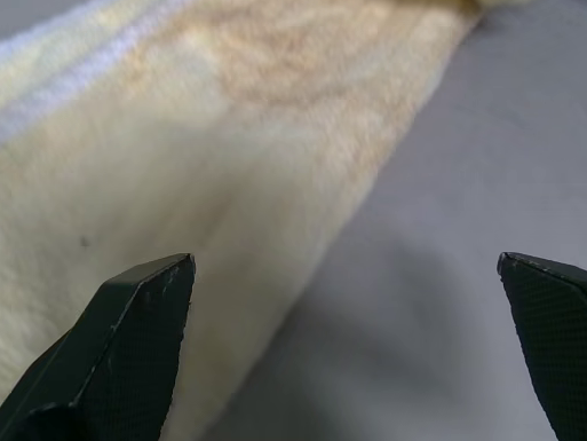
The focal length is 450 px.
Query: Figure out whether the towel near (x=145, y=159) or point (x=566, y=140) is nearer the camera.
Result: the towel near (x=145, y=159)
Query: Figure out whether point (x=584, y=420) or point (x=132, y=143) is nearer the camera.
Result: point (x=584, y=420)
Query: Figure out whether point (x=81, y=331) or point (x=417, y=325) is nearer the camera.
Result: point (x=81, y=331)
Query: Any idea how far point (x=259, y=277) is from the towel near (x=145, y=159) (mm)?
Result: 50 mm
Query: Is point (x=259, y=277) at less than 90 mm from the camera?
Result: nope
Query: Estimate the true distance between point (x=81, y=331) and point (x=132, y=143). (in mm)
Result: 84 mm
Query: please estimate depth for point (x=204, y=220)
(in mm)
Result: 131 mm
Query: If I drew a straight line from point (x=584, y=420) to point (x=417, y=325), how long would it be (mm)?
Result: 59 mm
